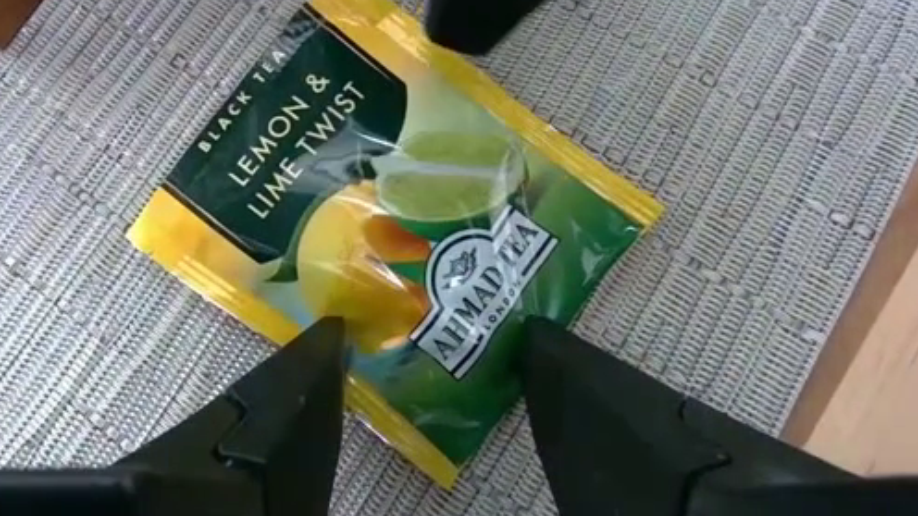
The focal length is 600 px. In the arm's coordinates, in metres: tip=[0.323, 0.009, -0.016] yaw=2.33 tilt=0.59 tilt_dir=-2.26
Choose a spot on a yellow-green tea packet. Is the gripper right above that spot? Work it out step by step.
Yellow-green tea packet: pixel (396, 224)
Going straight down, the gripper lands at: (446, 352)
Gap right in the image ≈ -0.008 m
Gap up in the image ≈ 0.023 m
Image right, in the arm's axes = (cos(yaw), sin(yaw)) = (cos(2.33), sin(2.33)) = (-0.688, 0.725)
Image up, in the arm's axes = (-sin(yaw), cos(yaw)) = (-0.725, -0.688)
Move = gap right × image right + gap up × image up = -0.008 × (-0.688, 0.725) + 0.023 × (-0.725, -0.688) = (-0.011, -0.022) m
Target = tip + move = (0.323, 0.009) + (-0.011, -0.022) = (0.312, -0.013) m
Distance to move = √((-0.011)² + (-0.022)²) = 0.025 m
Lined up (within 0.02 m)? 0.025 ≥ 0.02, so no
